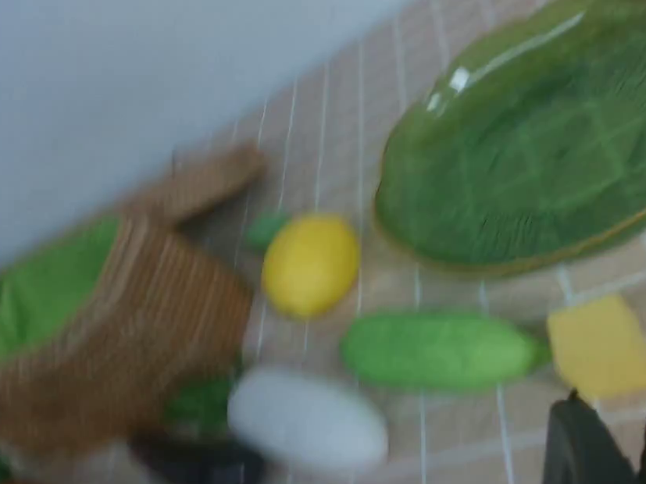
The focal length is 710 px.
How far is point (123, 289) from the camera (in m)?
0.466
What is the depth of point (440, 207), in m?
0.459
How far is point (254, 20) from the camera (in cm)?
78.4
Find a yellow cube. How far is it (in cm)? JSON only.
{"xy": [599, 346], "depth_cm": 33.4}
